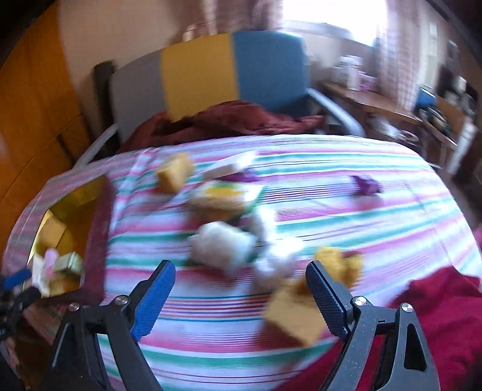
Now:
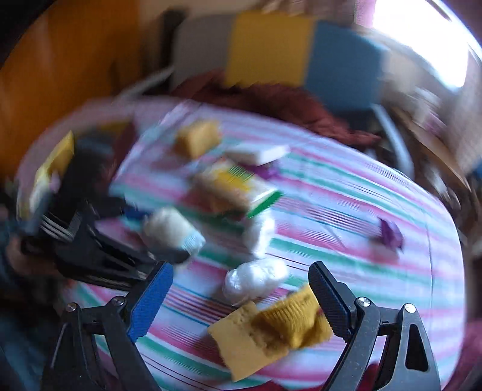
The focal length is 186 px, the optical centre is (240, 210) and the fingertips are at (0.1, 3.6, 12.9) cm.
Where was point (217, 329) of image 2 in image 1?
[272, 311]
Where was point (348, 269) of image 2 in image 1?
[346, 224]
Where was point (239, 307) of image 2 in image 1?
[279, 288]
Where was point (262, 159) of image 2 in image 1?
[240, 166]
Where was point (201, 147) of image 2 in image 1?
[181, 177]
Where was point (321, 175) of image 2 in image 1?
[289, 164]
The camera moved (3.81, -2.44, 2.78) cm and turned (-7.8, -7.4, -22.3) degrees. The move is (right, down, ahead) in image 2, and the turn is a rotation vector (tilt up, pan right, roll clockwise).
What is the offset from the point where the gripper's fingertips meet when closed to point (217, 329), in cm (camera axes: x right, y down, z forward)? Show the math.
Match in image 1: (272, 311)
Lens distortion: large, but it mostly cancels out here
With the camera's turn undone = (272, 311) rotated by (7.8, 7.4, 22.3) degrees = (259, 291)
Disparity in x = 259 - 217 = 42 px
Pixels from centre = 259 - 240 = 19 px
Depth = (focal length * move right - pixels from centre * move ahead) / disparity = (186 * 3.81 - 19 * 2.78) / 42 = (708.66 - 52.82) / 42 = 655.84 / 42 = 15.6 cm
Right of the camera ~ -2.2 cm
Down from the camera ~ 11.9 cm
Offset = (right, down, depth) - fingertips = (-2.2, 11.9, 15.6) - (0.1, 3.6, 12.9) = (-2.3, 8.3, 2.7) cm
Would closing now pinch that exact spot? no
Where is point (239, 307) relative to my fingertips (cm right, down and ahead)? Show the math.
Match in image 1: (279, 288)
Lens distortion: large, but it mostly cancels out here
With the camera's turn undone = (279, 288) rotated by (7.8, 7.4, 22.3) degrees = (274, 275)
Disparity in x = 274 - 239 = 35 px
Pixels from centre = 274 - 240 = 34 px
Depth = (focal length * move right - pixels from centre * move ahead) / disparity = (186 * 3.81 - 34 * 2.78) / 35 = (708.66 - 94.52) / 35 = 614.14 / 35 = 17.5 cm
Right of the camera ~ 0.0 cm
Down from the camera ~ 10.2 cm
Offset = (right, down, depth) - fingertips = (0.0, 10.2, 17.5) - (0.1, 3.6, 12.9) = (-0.1, 6.6, 4.6) cm
Would closing now pinch that exact spot? no
